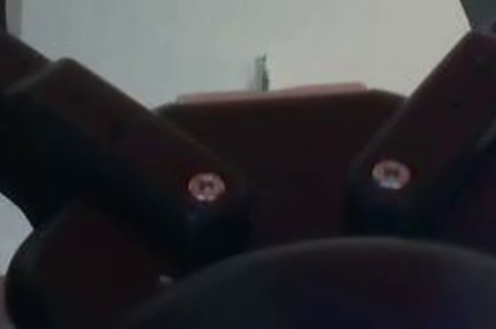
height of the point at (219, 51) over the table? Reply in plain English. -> It's 0.0cm up.
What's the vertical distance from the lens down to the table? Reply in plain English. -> The camera is at 37.8cm.
